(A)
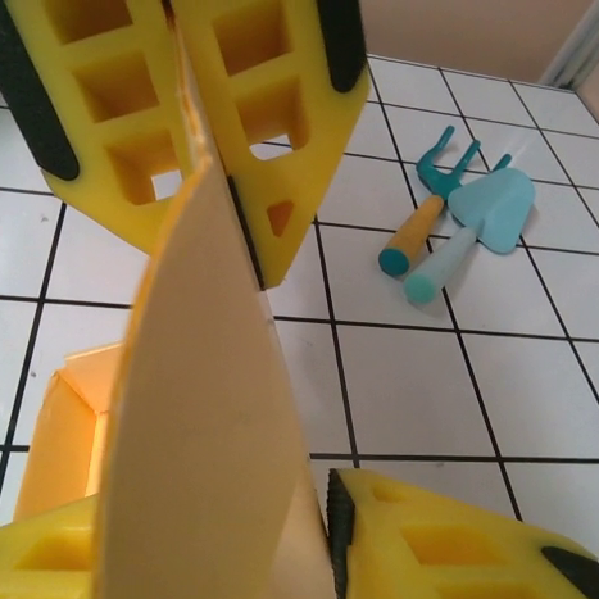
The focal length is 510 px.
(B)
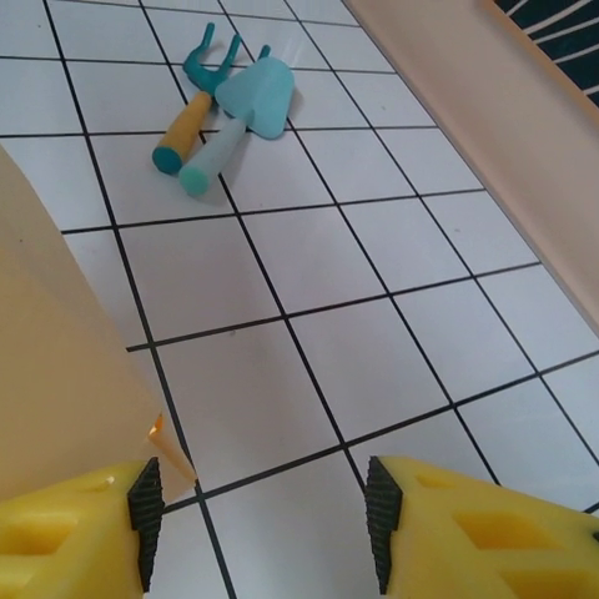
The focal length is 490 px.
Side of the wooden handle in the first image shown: right.
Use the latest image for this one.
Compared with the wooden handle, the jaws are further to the right in the image.
